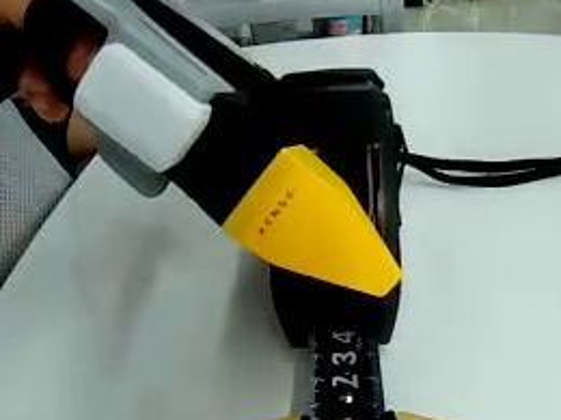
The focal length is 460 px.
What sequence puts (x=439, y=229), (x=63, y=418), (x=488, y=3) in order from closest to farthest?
(x=63, y=418) → (x=439, y=229) → (x=488, y=3)

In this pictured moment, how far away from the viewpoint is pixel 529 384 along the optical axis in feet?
0.442

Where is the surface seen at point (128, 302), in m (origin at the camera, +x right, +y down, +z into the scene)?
(-0.071, 0.042, 0.200)

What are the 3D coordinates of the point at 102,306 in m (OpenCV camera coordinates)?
(-0.085, 0.045, 0.200)

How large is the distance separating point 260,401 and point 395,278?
6.6cm

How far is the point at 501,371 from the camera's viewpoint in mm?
142

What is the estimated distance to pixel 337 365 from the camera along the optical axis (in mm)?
135

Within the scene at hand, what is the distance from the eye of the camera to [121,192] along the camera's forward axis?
0.282 metres

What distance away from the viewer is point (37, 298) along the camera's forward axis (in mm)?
211

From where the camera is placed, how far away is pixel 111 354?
17.7 cm

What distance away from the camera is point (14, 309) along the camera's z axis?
0.206 metres

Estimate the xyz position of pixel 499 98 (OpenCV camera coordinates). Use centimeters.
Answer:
(17.0, -8.9, 32.2)

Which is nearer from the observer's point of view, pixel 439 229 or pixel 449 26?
pixel 439 229

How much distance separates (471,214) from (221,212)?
0.143 m

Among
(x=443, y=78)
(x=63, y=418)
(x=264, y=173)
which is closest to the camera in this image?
(x=264, y=173)

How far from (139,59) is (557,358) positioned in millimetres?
170

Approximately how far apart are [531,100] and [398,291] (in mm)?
262

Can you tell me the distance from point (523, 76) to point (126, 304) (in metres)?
0.364

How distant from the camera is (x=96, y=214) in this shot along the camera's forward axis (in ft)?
0.871

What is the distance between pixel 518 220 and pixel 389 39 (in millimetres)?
332

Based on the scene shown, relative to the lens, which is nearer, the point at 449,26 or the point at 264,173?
the point at 264,173

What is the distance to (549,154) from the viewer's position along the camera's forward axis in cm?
24.9

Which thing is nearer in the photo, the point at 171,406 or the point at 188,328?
the point at 171,406
